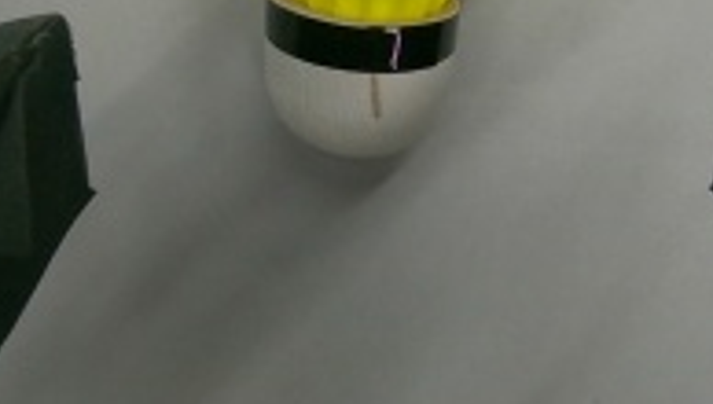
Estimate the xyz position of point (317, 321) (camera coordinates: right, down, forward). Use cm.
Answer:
(-0.6, 1.9, 13.6)

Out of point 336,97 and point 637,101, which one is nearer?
point 336,97

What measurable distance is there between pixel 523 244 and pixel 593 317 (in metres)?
0.020

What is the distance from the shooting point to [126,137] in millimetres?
121

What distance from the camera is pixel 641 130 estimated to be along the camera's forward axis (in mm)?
135

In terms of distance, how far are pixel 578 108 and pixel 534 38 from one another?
1.4cm

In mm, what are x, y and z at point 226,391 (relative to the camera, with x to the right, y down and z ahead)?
(-22, 31, 137)

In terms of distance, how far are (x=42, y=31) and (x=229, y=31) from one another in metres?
0.037

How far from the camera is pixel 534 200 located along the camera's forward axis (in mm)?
136

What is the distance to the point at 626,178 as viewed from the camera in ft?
0.452

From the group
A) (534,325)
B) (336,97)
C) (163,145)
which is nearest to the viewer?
(336,97)

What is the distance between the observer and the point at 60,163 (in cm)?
9.0

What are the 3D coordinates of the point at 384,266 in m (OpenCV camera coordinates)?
(0.005, 0.010, 0.135)

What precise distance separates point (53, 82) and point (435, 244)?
70mm

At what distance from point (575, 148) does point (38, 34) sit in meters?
0.087

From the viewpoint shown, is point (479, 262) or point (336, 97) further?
point (479, 262)

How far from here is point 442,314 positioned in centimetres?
13.9

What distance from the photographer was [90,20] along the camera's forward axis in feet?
0.378

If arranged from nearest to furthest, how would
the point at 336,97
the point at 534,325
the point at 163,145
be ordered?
1. the point at 336,97
2. the point at 163,145
3. the point at 534,325

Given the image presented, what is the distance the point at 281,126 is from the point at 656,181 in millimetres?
66

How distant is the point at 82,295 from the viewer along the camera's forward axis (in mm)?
128

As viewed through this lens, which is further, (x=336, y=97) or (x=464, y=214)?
(x=464, y=214)

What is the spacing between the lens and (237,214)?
0.420 feet
